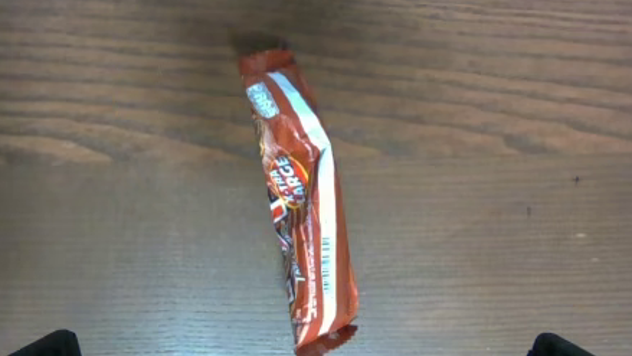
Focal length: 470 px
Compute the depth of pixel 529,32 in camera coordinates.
Roughly 31.0 centimetres.

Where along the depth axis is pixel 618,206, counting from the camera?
Roughly 30.8 centimetres.

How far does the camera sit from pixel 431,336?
Roughly 28.7 centimetres.

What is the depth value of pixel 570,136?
Roughly 30.8 centimetres.

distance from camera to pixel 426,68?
Roughly 29.9 centimetres.

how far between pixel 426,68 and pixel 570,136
Roughly 10.5 centimetres.

